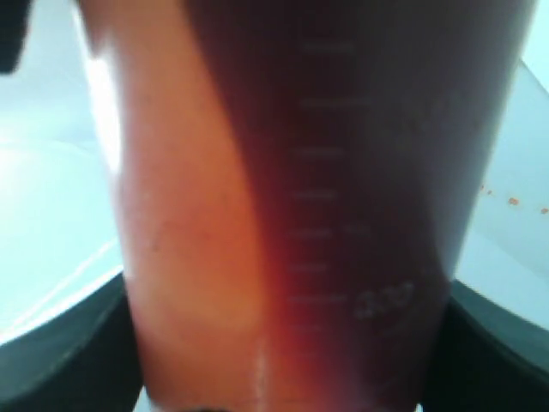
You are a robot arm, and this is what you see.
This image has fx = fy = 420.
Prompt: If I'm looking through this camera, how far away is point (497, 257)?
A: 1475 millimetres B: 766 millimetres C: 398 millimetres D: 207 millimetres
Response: C

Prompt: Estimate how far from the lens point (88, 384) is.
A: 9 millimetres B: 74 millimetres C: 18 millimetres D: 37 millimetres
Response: B

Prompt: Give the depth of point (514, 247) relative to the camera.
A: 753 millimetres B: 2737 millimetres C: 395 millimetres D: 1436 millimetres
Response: C

